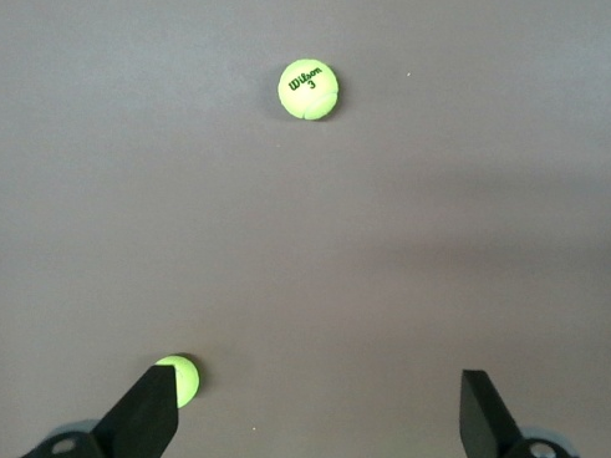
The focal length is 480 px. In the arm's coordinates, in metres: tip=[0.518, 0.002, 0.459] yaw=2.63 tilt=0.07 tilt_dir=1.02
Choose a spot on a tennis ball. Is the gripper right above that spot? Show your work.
Tennis ball: at (309, 84)
Where the gripper would land: (342, 204)
Gap right in the picture ≈ -0.033 m
Gap up in the picture ≈ 0.146 m
Picture right, in the arm's axes = (cos(yaw), sin(yaw)) = (cos(2.63), sin(2.63)) = (-0.872, 0.490)
Picture up, in the arm's axes = (-sin(yaw), cos(yaw)) = (-0.490, -0.872)
Move = gap right · picture right + gap up · picture up = -0.033 · (-0.872, 0.490) + 0.146 · (-0.490, -0.872) = (-0.043, -0.143) m
Target = tip + move = (0.518, 0.002) + (-0.043, -0.143) = (0.475, -0.141) m
Distance to move = √((-0.043)² + (-0.143)²) = 0.149 m
Lined up (within 0.02 m)? 0.149 ≥ 0.02, so no
